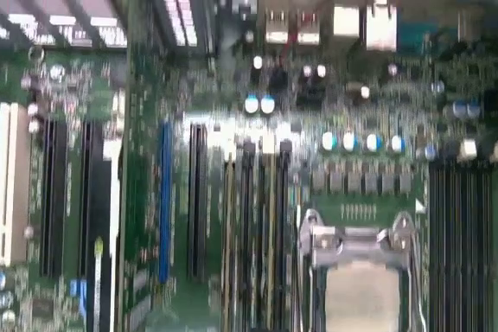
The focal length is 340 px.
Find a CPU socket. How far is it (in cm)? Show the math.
Pixel: (359, 272)
Endpoints: (300, 293), (421, 297)
Span in pixels = sqrt((421 - 300)**2 + (297 - 293)**2) = 121 px
Real span ~ 7.2 cm
Depth = focal length * real span / span in pixels = 340 * 7.2 / 121 = 20.2 cm
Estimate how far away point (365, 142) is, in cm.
20.2
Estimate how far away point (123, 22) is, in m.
0.17
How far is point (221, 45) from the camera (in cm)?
20.4
